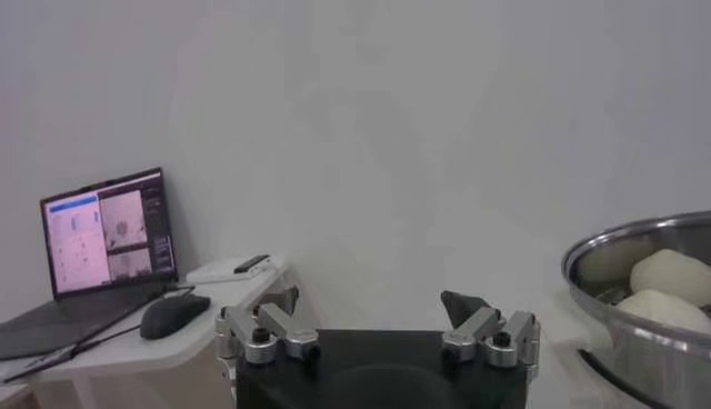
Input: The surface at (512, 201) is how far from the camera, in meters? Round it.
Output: I'd estimate 0.67m.
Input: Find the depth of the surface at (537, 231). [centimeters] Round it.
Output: Its depth is about 67cm.
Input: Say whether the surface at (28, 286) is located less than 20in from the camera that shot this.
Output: No.
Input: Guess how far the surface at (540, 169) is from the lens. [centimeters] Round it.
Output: 65cm, roughly.
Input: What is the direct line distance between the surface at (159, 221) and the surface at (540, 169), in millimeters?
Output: I get 801mm.
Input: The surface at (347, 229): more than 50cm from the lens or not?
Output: Yes.
